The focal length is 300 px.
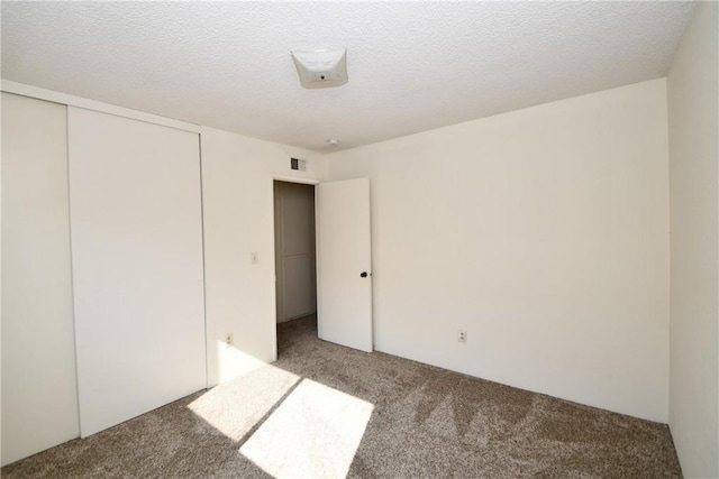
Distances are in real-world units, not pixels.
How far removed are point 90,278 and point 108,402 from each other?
2.98ft

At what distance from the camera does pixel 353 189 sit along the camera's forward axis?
3.40 m

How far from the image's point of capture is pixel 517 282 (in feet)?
8.29

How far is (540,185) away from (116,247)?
3.26 meters

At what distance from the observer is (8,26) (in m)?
1.35

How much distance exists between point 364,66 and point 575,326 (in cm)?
237

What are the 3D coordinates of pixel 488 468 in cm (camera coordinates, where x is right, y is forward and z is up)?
(73, 173, -131)

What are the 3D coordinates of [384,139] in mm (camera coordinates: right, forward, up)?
(270, 3234, 1067)

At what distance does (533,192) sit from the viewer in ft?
7.98

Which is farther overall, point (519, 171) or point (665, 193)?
point (519, 171)

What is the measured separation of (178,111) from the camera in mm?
2354

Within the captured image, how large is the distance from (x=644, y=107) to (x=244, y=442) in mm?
3437

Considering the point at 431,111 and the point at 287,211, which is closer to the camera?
the point at 431,111

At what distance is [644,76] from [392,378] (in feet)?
9.46

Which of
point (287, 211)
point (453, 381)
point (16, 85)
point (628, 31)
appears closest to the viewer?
point (628, 31)

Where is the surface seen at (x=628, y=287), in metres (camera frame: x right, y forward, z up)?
(1.86, 2.09, -0.33)

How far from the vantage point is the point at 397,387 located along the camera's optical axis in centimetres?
261

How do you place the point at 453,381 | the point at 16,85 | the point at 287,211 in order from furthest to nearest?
the point at 287,211 → the point at 453,381 → the point at 16,85

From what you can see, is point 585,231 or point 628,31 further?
point 585,231

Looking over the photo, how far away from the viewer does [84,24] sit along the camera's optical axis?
1.35 metres

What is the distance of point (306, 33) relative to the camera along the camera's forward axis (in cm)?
142

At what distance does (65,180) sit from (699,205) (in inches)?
142

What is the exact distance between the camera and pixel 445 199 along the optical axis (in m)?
2.89
